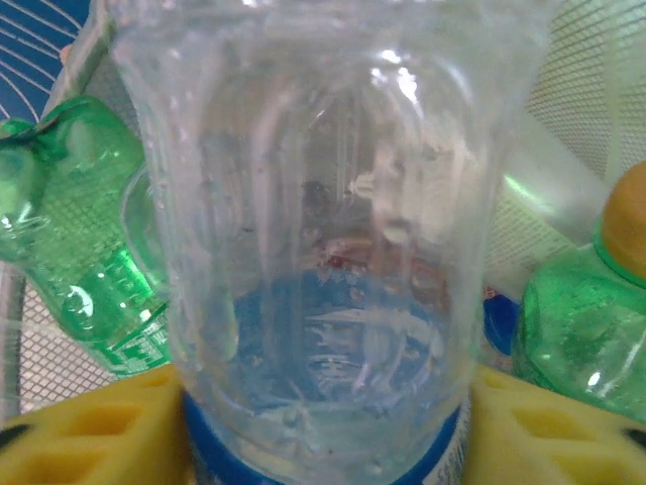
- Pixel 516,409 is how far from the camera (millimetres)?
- 70mm
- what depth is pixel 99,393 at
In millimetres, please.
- 75mm
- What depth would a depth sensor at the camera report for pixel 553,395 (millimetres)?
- 75mm
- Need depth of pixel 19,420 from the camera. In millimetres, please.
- 66mm
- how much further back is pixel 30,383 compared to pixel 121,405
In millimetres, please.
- 97mm
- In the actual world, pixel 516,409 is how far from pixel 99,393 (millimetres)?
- 77mm
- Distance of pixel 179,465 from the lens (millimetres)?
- 81mm
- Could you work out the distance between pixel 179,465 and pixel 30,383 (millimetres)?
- 130mm
